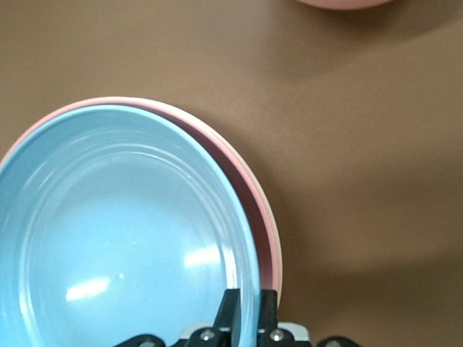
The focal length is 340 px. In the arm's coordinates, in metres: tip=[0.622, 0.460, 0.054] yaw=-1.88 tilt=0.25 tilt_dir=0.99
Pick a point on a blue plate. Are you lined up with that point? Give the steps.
Blue plate: pixel (113, 248)
Where the gripper would land: (250, 311)
Offset right in the picture ≈ -0.070 m
Offset up in the picture ≈ 0.029 m
Picture right, in the arm's axes = (cos(yaw), sin(yaw)) = (cos(-1.88), sin(-1.88)) = (-0.304, -0.953)
Picture up, in the arm's axes = (-sin(yaw), cos(yaw)) = (0.953, -0.304)
Move = offset right × picture right + offset up × picture up = -0.070 × (-0.304, -0.953) + 0.029 × (0.953, -0.304) = (0.049, 0.058) m
Goal = tip + move = (0.622, 0.460) + (0.049, 0.058) = (0.671, 0.518) m
Length of the move = √(0.049² + 0.058²) = 0.076 m
Lined up (within 0.02 m)? 0.076 ≥ 0.02, so no
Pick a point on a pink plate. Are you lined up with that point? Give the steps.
Pink plate: pixel (258, 213)
Where the gripper would land: (250, 311)
Offset right in the picture ≈ 0.005 m
Offset up in the picture ≈ 0.047 m
Picture right, in the arm's axes = (cos(yaw), sin(yaw)) = (cos(-1.88), sin(-1.88)) = (-0.304, -0.953)
Picture up, in the arm's axes = (-sin(yaw), cos(yaw)) = (0.953, -0.304)
Move = offset right × picture right + offset up × picture up = 0.005 × (-0.304, -0.953) + 0.047 × (0.953, -0.304) = (0.043, -0.019) m
Goal = tip + move = (0.622, 0.460) + (0.043, -0.019) = (0.665, 0.441) m
Length of the move = √(0.043² + (-0.019)²) = 0.047 m
Lined up (within 0.02 m)? 0.047 ≥ 0.02, so no
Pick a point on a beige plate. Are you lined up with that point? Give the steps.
Beige plate: pixel (276, 263)
Where the gripper would land: (250, 311)
Offset right in the picture ≈ 0.013 m
Offset up in the picture ≈ 0.023 m
Picture right, in the arm's axes = (cos(yaw), sin(yaw)) = (cos(-1.88), sin(-1.88)) = (-0.304, -0.953)
Picture up, in the arm's axes = (-sin(yaw), cos(yaw)) = (0.953, -0.304)
Move = offset right × picture right + offset up × picture up = 0.013 × (-0.304, -0.953) + 0.023 × (0.953, -0.304) = (0.018, -0.019) m
Goal = tip + move = (0.622, 0.460) + (0.018, -0.019) = (0.640, 0.441) m
Length of the move = √(0.018² + (-0.019)²) = 0.026 m
Lined up (within 0.02 m)? 0.026 ≥ 0.02, so no
